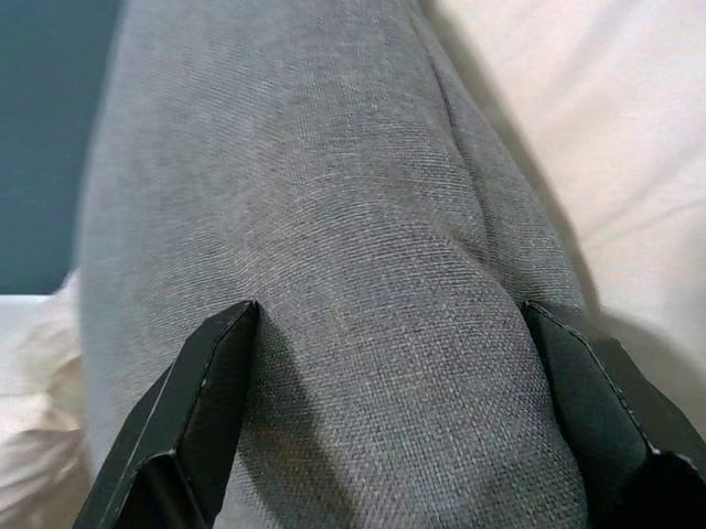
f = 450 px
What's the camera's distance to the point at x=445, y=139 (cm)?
11.5 cm.
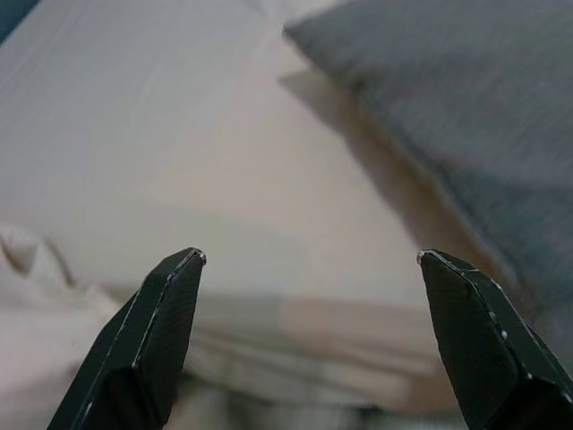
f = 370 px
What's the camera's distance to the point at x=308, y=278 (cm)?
28.8 cm.
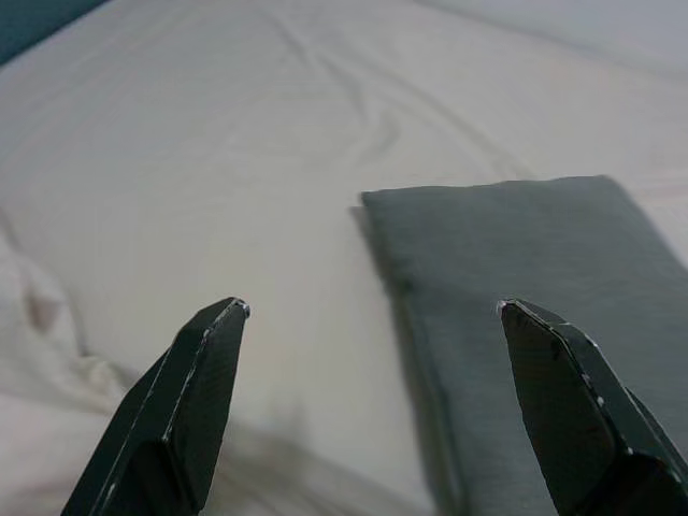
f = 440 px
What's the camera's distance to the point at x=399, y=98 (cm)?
66.1 cm.
